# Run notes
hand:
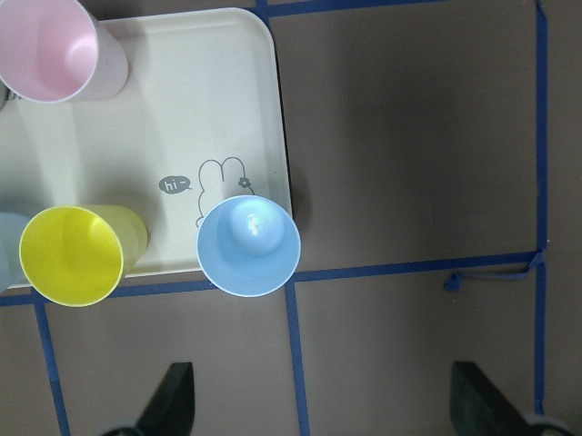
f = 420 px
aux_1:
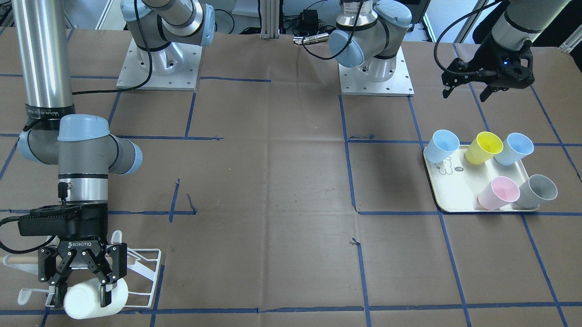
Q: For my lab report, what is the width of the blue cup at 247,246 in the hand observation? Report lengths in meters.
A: 0.077m
